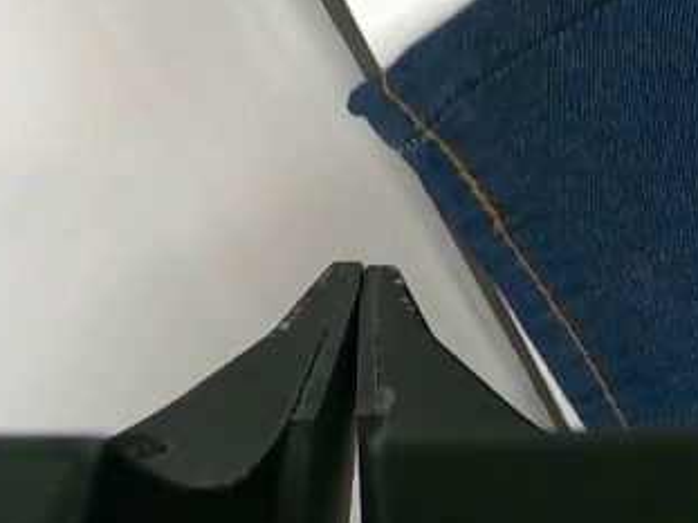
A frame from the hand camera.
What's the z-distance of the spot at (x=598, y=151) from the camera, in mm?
156 mm.
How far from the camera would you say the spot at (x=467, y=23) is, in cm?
15.7 cm.
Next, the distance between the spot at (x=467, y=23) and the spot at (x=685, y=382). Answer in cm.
8.4 cm.
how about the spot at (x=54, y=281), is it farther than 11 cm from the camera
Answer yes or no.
Yes.
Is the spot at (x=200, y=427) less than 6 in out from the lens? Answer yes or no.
Yes.
